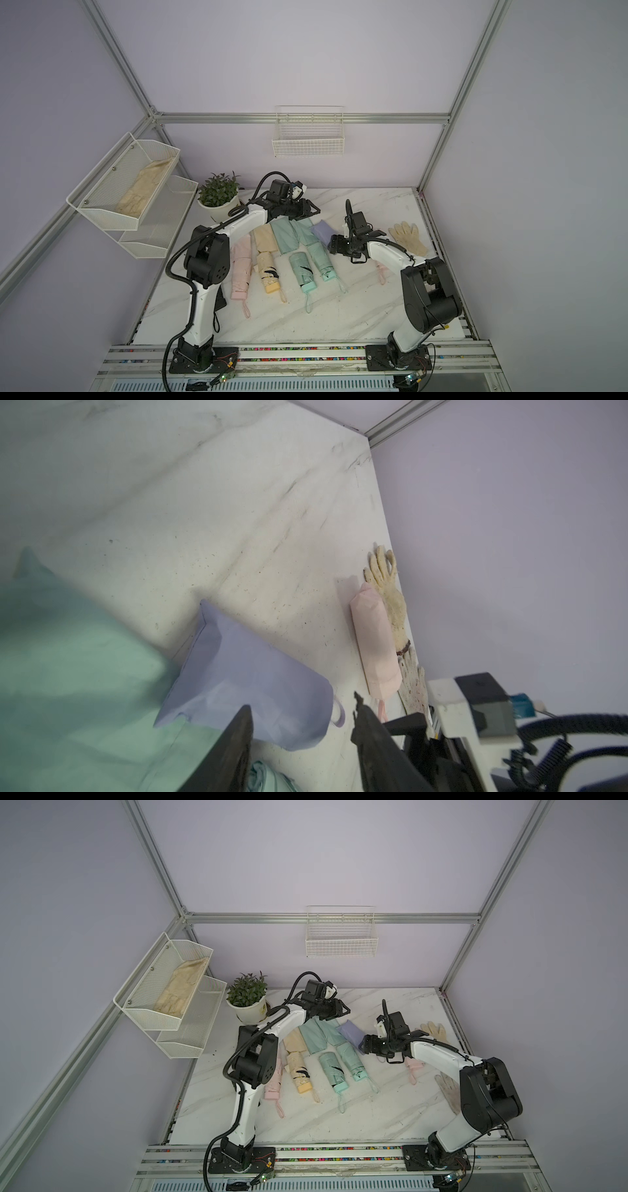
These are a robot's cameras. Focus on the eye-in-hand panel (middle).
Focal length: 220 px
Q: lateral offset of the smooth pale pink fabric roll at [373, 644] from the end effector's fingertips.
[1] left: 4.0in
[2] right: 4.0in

2

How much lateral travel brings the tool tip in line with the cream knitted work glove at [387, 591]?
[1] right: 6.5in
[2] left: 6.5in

1

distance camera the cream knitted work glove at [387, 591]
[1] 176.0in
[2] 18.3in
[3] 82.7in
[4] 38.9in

2

